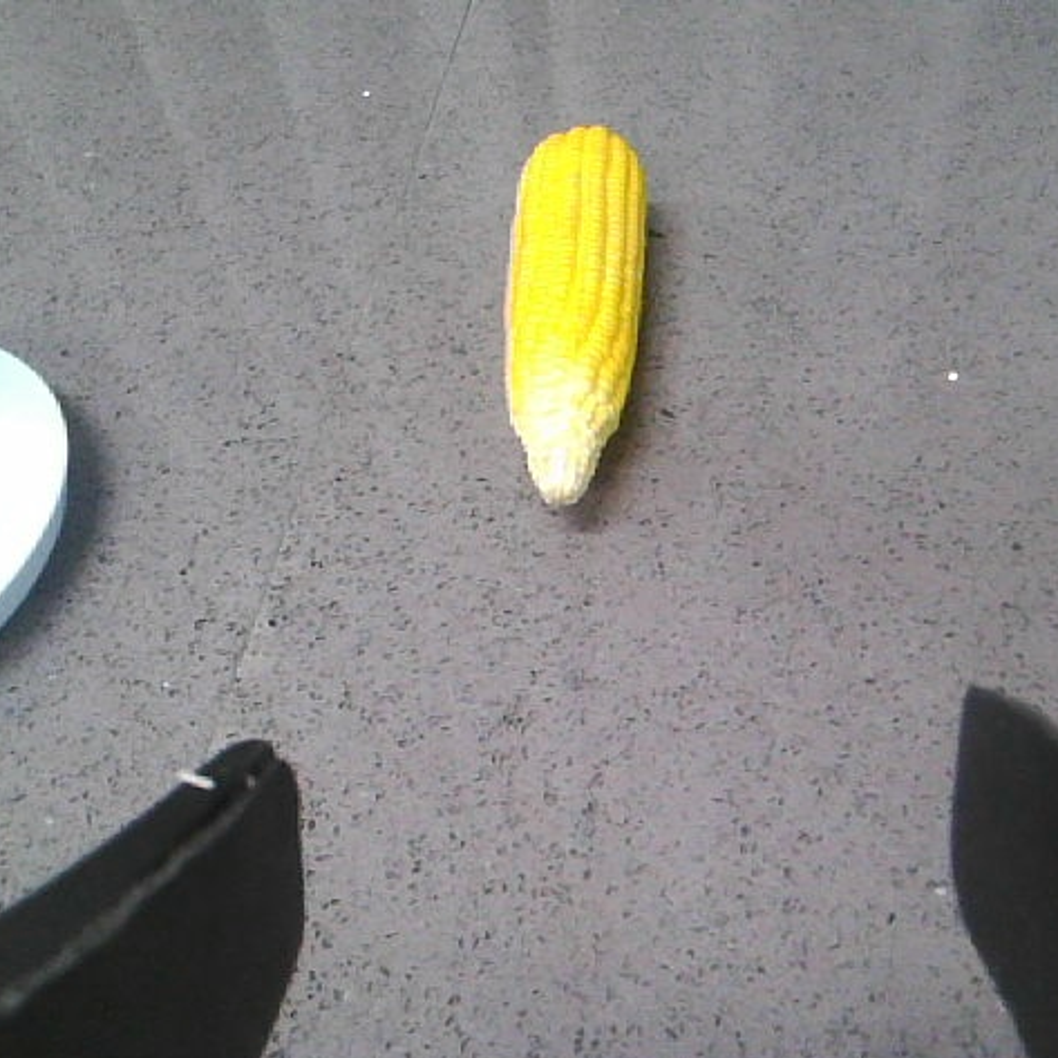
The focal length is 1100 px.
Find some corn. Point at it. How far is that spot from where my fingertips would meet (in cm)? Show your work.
Where the fingertips would meet: at (640, 813), depth ~ 11.7 cm
Corn: at (578, 235), depth ~ 39.2 cm
Ahead = object depth - fingertip depth = 39.2 - 11.7 = 27.5 cm
Right of the fingertips ~ -1.5 cm
Down from the fingertips ~ -13.0 cm
Straight-line distance = sqrt(ahead**2 + right**2 + down**2) = sqrt(27.5**2 + (-1.5)**2 + (-13.0)**2) = 30.5 cm
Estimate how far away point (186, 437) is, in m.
0.392
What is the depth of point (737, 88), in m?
0.544
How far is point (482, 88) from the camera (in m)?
0.549
